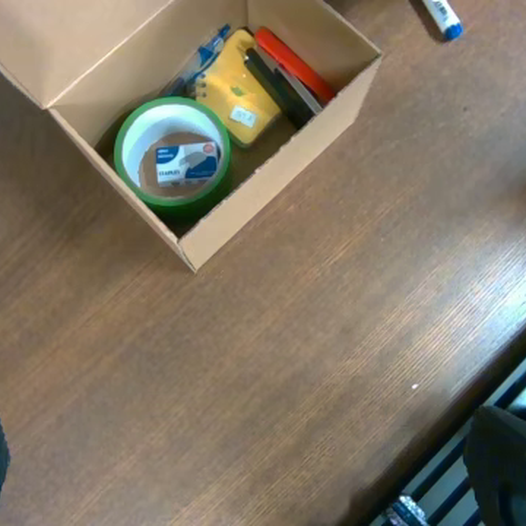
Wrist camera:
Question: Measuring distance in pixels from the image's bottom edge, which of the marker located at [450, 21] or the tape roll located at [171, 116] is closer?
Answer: the tape roll

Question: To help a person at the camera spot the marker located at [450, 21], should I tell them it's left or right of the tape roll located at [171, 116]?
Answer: right

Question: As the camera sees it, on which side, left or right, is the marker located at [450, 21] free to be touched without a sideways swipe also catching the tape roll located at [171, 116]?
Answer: right

